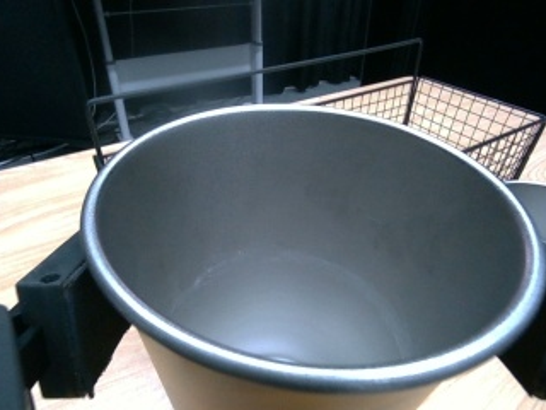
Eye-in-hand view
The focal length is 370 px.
### Which is farther away in this picture, point (x=45, y=149) or point (x=282, y=123)?
point (x=45, y=149)

### Which is farther away in this picture, point (x=439, y=272) or point (x=306, y=35)?
point (x=306, y=35)

### Which is farther away in this picture, point (x=367, y=258) or point (x=98, y=67)?
point (x=98, y=67)

### From the camera, how far is point (x=79, y=366)? Measure in centimeters.
6.4 centimetres

